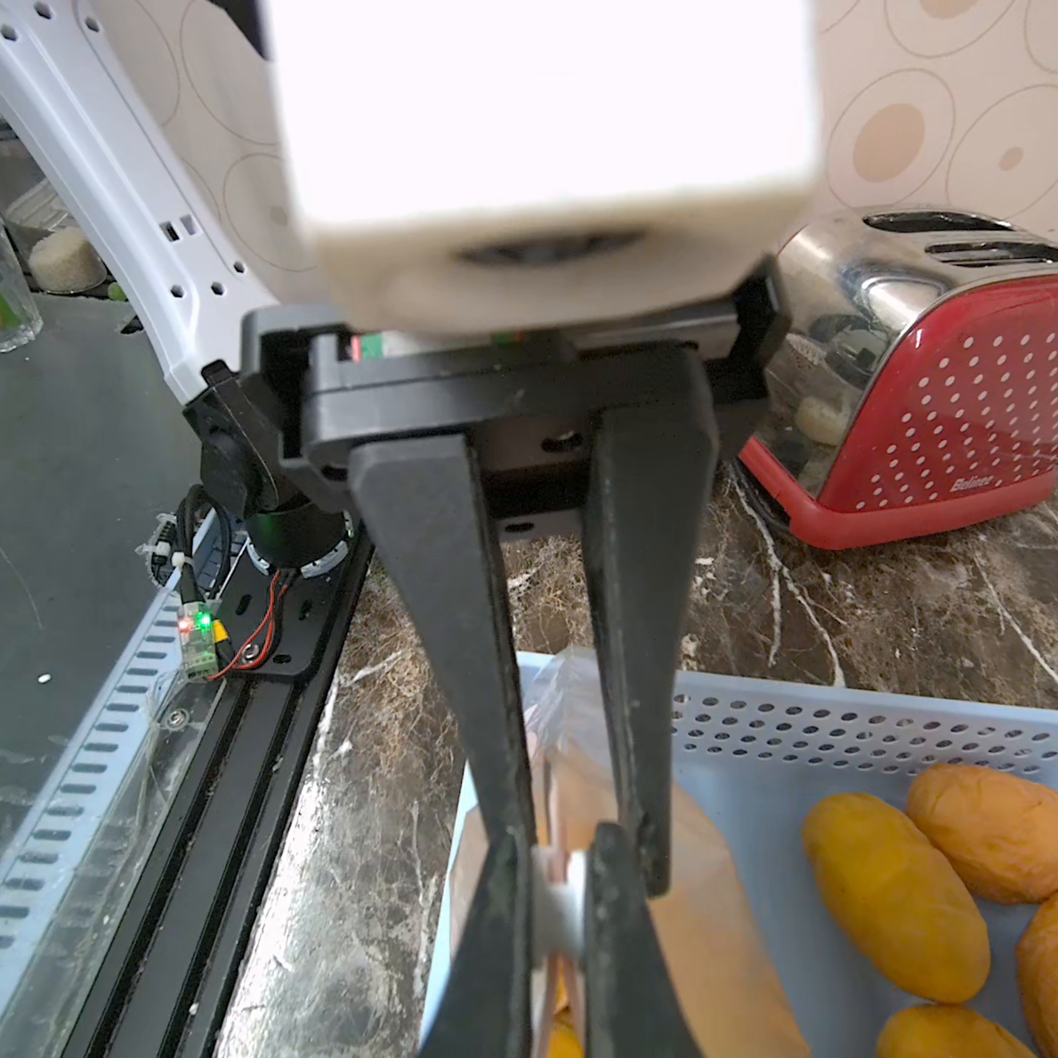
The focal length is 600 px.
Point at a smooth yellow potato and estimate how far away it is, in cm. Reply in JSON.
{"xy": [900, 904], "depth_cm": 26.6}
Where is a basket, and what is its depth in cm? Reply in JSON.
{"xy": [770, 744], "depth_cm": 33.5}
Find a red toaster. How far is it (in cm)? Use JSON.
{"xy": [954, 355], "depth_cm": 37.1}
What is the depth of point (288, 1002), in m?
0.27
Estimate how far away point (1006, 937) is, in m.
0.31
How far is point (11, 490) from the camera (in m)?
0.45
